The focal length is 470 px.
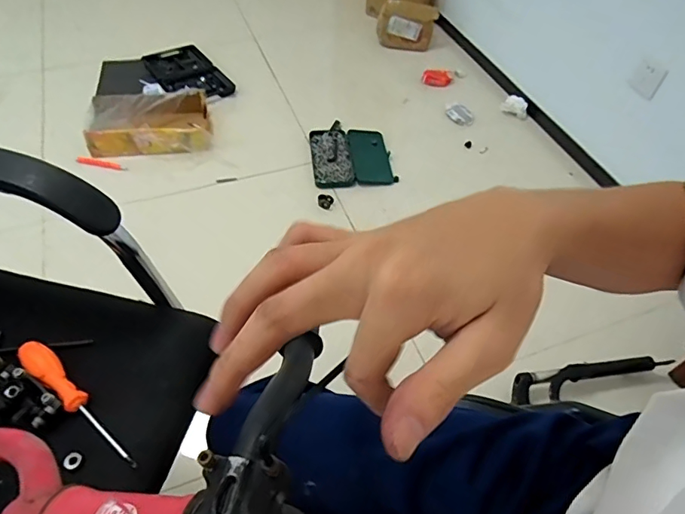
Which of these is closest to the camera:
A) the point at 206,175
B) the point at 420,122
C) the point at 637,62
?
the point at 637,62

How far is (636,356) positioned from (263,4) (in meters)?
1.914

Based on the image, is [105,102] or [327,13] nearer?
[105,102]

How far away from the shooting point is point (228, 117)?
5.191 feet

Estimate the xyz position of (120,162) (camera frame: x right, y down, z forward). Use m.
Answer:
(-0.667, -0.285, 1.428)

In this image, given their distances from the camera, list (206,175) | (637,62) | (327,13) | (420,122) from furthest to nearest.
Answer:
(327,13), (420,122), (206,175), (637,62)

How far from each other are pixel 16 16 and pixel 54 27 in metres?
0.156

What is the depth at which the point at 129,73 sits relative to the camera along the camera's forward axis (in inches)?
66.89

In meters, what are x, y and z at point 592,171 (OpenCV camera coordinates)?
(0.766, -0.262, 1.453)

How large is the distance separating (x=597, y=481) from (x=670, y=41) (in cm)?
115.0

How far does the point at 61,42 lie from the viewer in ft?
5.931

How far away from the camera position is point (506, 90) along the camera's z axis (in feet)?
5.815

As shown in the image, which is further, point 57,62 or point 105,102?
point 57,62

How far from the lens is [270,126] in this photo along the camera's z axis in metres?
1.562

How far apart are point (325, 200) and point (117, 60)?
1038 mm

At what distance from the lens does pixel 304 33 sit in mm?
1920

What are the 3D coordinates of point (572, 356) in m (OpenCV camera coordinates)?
(0.522, 0.227, 1.078)

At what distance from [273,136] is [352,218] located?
406mm

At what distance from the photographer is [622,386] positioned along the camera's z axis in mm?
1072

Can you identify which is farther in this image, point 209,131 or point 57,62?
point 57,62

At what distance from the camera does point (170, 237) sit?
4.052 ft

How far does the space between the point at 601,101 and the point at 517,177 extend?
31.6 centimetres

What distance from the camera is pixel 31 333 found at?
0.593 m
